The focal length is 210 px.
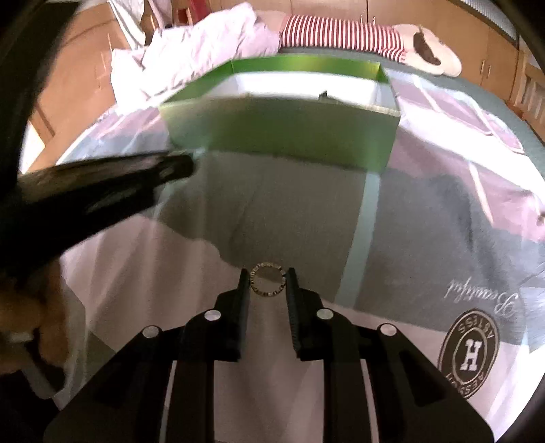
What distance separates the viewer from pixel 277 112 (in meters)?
0.175

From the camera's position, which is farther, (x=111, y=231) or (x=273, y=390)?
(x=111, y=231)

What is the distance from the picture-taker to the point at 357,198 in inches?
7.07

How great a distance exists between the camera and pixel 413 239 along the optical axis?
0.487 feet

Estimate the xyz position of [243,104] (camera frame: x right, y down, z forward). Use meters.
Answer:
(-0.025, -0.112, 0.178)

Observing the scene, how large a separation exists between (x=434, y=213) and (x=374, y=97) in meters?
0.230

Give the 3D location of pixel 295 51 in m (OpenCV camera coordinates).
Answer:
(0.093, -0.623, 0.578)

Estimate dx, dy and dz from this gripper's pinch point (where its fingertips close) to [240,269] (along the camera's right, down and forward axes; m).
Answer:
(-0.023, 0.000, 0.028)

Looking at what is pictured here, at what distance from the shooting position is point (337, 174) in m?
0.199

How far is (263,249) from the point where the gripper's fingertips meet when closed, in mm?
38

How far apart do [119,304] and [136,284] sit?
29mm

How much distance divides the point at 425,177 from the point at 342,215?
118 millimetres

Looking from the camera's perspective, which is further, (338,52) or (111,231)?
(338,52)

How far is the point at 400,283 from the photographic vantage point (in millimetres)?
131

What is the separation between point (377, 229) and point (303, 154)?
0.107 metres

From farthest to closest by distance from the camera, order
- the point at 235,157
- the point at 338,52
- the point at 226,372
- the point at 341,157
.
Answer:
1. the point at 338,52
2. the point at 235,157
3. the point at 341,157
4. the point at 226,372

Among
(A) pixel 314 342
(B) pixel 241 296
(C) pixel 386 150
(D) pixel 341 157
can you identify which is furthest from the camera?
(D) pixel 341 157

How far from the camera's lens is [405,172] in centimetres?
18.9

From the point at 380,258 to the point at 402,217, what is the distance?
4.9 cm

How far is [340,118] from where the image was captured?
6.20 inches

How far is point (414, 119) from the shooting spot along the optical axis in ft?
0.828

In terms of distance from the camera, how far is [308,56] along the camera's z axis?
0.262 meters

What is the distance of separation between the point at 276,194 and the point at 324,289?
0.097 m

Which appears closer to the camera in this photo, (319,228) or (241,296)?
(241,296)

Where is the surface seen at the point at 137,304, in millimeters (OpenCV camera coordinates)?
(-116, 72, 147)

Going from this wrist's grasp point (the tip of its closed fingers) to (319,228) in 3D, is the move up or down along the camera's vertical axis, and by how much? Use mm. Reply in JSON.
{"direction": "up", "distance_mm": 31}

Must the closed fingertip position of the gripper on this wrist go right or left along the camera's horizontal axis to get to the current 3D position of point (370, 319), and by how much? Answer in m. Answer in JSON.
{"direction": "right", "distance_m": 0.069}
